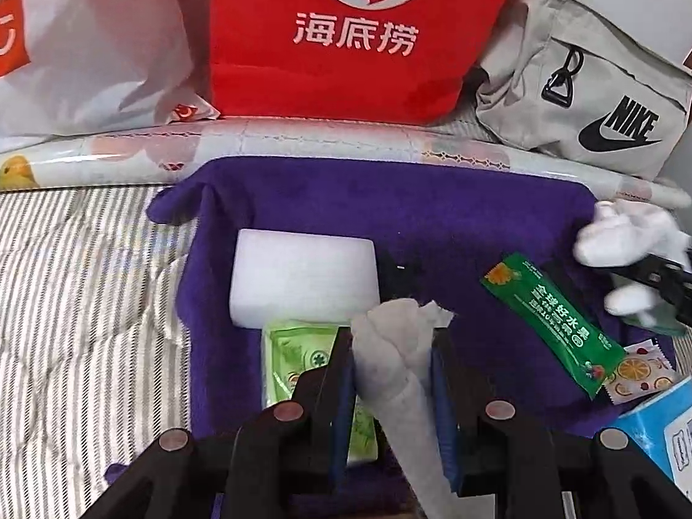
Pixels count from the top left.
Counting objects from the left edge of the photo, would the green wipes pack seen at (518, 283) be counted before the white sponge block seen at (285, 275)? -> No
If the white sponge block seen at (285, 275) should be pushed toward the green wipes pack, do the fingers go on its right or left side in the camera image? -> Left
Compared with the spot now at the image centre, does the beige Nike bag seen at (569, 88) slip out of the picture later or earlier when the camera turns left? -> Earlier
